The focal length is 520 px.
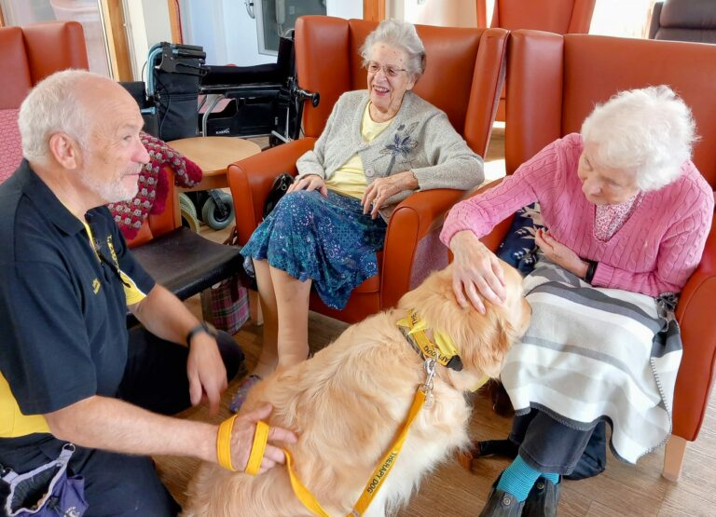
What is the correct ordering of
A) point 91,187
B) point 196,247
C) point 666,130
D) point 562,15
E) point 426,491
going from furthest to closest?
point 562,15
point 196,247
point 426,491
point 666,130
point 91,187

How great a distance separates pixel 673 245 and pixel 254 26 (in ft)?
18.5

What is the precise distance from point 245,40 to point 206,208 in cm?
377

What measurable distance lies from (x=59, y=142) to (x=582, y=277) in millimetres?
1335

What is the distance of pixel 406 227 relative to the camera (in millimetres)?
1631

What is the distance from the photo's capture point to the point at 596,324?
128 cm

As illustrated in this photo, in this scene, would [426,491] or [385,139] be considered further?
[385,139]

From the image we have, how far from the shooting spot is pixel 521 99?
198cm

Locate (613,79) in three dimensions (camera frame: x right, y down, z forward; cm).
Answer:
(95, -66, 193)

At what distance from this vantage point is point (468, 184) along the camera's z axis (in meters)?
1.87

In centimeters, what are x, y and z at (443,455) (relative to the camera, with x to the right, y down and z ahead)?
(19, 45, 118)

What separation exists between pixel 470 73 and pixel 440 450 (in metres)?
1.60

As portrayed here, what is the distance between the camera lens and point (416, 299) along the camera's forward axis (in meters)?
1.10

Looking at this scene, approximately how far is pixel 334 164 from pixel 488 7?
3222 mm

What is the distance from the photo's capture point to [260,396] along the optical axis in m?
1.10

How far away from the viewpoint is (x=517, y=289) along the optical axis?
110 centimetres

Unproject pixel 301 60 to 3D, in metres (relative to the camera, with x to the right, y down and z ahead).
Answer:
(-0.26, -0.92, 2.41)

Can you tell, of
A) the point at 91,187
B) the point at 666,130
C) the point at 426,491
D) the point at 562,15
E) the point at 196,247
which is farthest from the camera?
the point at 562,15

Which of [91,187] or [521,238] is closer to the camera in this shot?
[91,187]

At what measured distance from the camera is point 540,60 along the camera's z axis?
1.96 meters

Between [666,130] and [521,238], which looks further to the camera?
[521,238]

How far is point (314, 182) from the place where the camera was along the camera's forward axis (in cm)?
197

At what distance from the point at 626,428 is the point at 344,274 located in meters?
0.92
